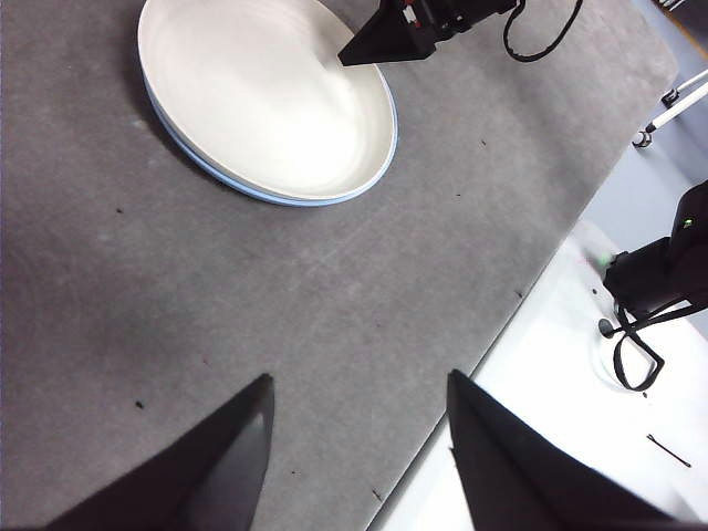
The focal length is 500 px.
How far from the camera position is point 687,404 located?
496mm

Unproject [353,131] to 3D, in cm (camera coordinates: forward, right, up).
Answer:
(43.2, -0.8, 11.6)

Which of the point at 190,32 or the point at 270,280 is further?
the point at 190,32

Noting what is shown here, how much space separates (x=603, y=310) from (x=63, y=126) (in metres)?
0.478

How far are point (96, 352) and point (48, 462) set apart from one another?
6.0 centimetres

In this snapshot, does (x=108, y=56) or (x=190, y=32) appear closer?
(x=108, y=56)

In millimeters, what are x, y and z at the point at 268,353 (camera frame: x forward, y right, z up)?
(329, -62, -57)

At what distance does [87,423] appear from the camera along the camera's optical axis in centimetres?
27.1

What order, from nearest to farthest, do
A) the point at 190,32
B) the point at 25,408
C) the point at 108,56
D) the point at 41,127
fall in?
1. the point at 25,408
2. the point at 41,127
3. the point at 108,56
4. the point at 190,32

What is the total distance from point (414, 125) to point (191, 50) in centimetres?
20.2

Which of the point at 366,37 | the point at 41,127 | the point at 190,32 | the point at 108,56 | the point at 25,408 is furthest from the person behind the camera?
the point at 366,37

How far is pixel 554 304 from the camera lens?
0.467m

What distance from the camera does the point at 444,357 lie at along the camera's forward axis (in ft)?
1.280

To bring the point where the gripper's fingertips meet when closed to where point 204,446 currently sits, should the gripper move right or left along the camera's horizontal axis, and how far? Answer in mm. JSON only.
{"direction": "left", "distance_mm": 28}

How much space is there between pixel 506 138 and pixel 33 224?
42.7 centimetres

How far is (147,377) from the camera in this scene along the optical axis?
0.292m

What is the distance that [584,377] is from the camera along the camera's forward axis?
0.447m

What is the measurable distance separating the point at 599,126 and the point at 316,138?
38.8cm

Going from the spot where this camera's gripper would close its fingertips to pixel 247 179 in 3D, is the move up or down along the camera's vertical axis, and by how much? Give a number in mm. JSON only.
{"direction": "up", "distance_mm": 89}

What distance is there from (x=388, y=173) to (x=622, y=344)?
0.282m

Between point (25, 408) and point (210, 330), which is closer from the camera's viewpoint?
point (25, 408)

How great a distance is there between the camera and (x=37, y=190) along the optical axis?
0.983ft

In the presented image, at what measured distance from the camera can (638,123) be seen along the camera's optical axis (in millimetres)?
661

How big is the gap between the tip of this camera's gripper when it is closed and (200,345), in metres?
0.215

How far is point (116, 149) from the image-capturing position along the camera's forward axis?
1.090 feet

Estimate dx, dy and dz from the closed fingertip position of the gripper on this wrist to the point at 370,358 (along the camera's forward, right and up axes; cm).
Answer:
(23.8, 0.5, -3.7)

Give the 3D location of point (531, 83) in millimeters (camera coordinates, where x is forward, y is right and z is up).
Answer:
(584, 196, 211)
